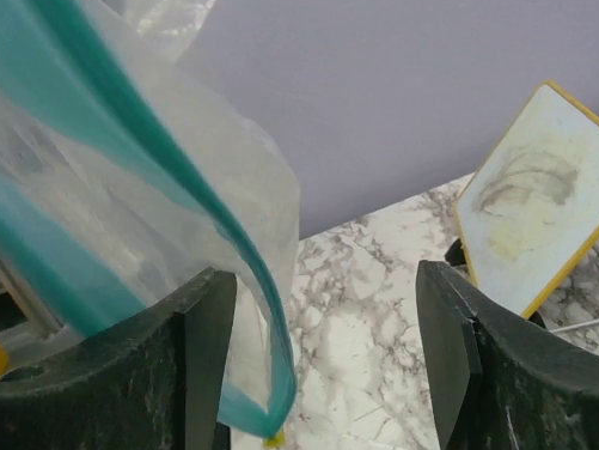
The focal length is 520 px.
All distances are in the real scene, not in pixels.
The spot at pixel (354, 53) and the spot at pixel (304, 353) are 44.9 cm apart.
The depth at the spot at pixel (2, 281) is 223.4 cm.
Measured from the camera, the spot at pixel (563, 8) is 78.6 cm away.
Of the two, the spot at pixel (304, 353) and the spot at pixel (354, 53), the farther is the spot at pixel (354, 53).
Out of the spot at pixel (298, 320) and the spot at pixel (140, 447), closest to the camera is the spot at pixel (140, 447).
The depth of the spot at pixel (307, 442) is 48.9 cm.
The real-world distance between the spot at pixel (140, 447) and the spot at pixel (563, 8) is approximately 91.9 cm.
